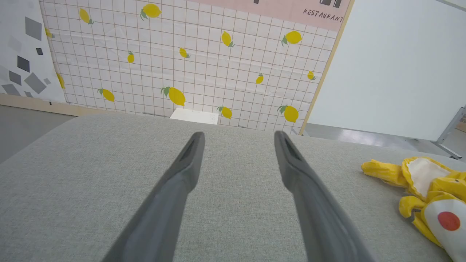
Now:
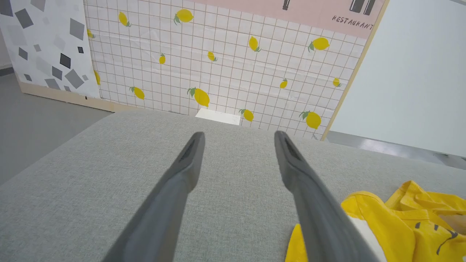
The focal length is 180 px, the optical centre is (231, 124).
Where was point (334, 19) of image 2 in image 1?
[305, 12]
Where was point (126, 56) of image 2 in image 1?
[90, 56]
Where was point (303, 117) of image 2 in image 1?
[281, 111]
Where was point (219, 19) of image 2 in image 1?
[189, 14]
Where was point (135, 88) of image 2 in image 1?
[104, 90]
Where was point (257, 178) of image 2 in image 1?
[227, 180]
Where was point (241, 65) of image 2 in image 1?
[215, 61]
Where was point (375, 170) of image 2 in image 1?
[349, 161]
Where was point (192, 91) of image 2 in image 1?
[166, 90]
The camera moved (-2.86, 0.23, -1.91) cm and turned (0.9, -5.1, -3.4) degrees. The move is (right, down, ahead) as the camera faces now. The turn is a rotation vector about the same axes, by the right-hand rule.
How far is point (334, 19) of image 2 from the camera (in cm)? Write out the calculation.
In image 1: (305, 12)
Lens distortion: small
Without the rotation = (305, 12) rotated by (-0.9, 5.1, 3.4) degrees = (330, 16)
Parallax in x = 330 − 334 = -4 px, too small to triangulate
Estimated depth ≈ 71.3 cm
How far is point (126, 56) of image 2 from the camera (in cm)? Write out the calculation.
In image 1: (90, 56)
Lens distortion: small
Without the rotation = (90, 56) rotated by (-0.9, 5.1, 3.4) degrees = (119, 56)
Parallax in x = 119 − 126 = -7 px, too small to triangulate
Estimated depth ≈ 87.0 cm
